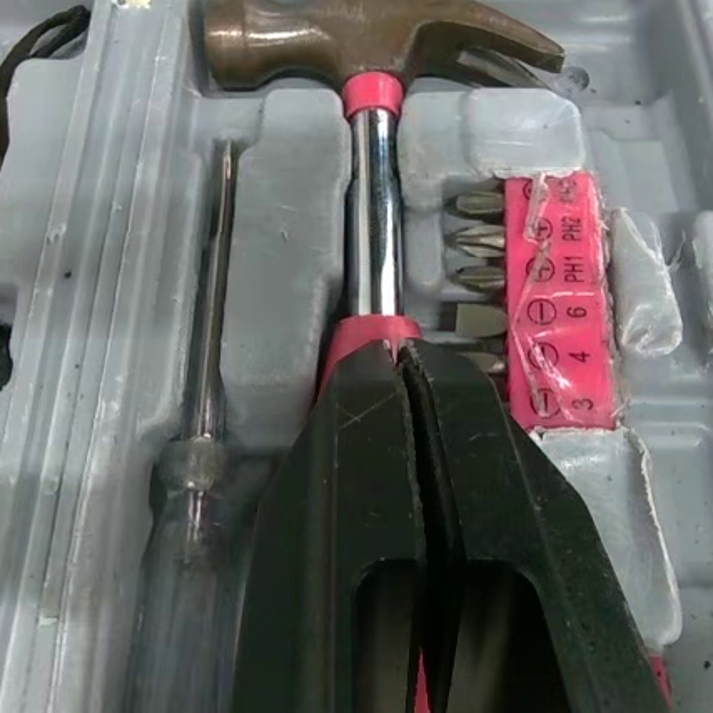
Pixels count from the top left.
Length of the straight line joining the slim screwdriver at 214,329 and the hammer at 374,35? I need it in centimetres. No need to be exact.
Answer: Approx. 7 cm
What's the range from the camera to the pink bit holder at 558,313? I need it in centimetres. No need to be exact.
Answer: Approx. 11 cm
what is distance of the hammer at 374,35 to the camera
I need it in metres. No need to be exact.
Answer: Approx. 0.13 m
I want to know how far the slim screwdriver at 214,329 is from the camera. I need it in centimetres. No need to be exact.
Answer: Approx. 11 cm
